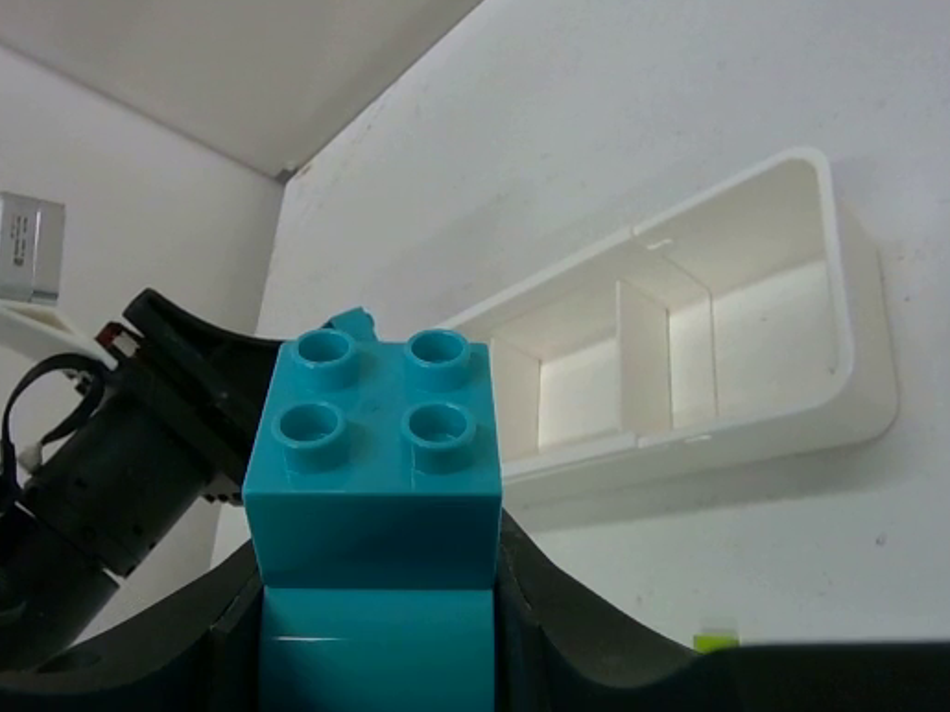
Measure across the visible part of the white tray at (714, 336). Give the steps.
Actual size ≈ 10.4 cm
Edge pixels: (640, 226), (723, 465)
Size in the image = √((723 − 640)² + (465 − 226)²) = 253 px
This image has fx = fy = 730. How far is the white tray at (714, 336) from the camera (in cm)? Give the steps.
Depth = focal length × actual size ÷ size in the image = 730 × 10.4 ÷ 253 = 30.0 cm
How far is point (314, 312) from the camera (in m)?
0.716
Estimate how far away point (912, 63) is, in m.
0.290
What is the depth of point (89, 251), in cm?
80.4
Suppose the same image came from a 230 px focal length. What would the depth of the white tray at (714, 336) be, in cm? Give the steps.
Depth = focal length × actual size ÷ size in the image = 230 × 10.4 ÷ 253 = 9.5 cm
